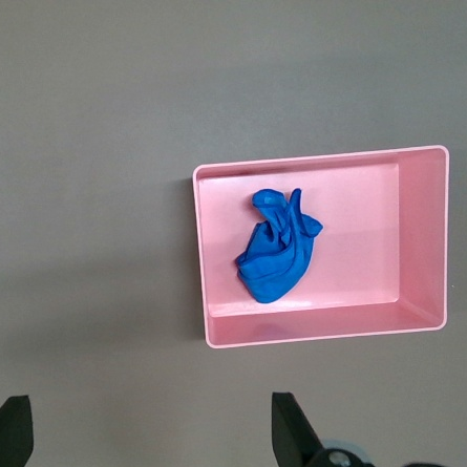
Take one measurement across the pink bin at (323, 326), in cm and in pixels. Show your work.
Physical size ≈ 33.2 cm
Edges: (199, 257), (447, 237)
Apparent size = √((447 − 199)² + (257 − 237)²) = 249 px
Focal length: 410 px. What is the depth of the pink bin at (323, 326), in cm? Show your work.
Distance from the camera = focal length × physical size / apparent size = 410 × 33.2 / 249 = 54.7 cm
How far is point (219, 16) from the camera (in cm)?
56.8
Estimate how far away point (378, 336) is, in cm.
64.1
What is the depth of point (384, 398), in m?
0.657
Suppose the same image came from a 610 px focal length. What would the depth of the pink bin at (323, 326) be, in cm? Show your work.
Distance from the camera = focal length × physical size / apparent size = 610 × 33.2 / 249 = 81.3 cm
